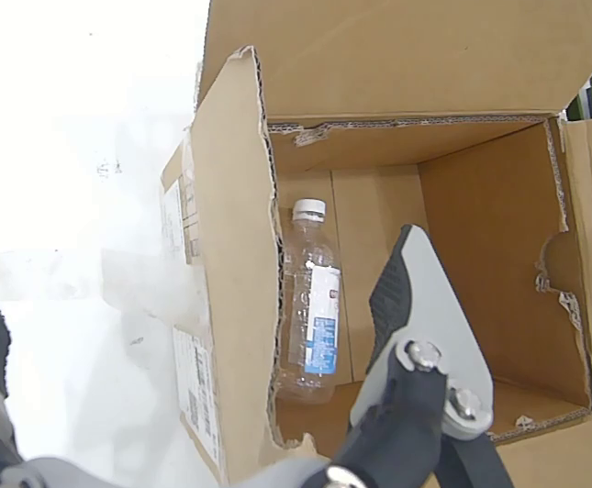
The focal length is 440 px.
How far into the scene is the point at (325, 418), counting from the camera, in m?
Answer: 0.387 metres
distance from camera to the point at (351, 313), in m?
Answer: 0.490 metres
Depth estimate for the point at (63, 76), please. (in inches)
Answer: 14.8 inches
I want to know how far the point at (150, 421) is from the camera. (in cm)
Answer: 39.9 centimetres
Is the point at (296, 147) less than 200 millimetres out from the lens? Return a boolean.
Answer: false
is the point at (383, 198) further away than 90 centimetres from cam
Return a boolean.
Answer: false
